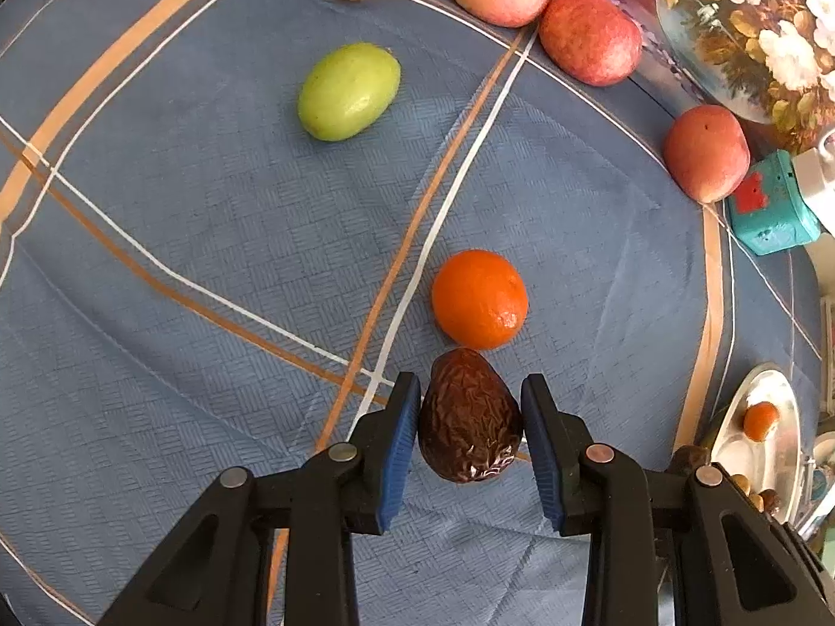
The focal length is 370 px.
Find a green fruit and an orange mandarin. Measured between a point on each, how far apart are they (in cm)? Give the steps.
Green fruit: at (349, 91), depth ≈ 13.1 cm
Orange mandarin: at (480, 299), depth ≈ 13.2 cm
Difference across the image ≈ 9.9 cm
Depth difference = 13.2 − 13.1 = 0.1 cm
Distance = √(difference across the image² + depth difference²) = √(9.9² + 0.1²) = 9.9 cm
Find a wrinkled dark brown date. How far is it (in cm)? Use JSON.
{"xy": [469, 419], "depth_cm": 9.7}
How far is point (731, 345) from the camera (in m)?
0.231
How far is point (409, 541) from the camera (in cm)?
12.6
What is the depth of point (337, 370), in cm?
13.2
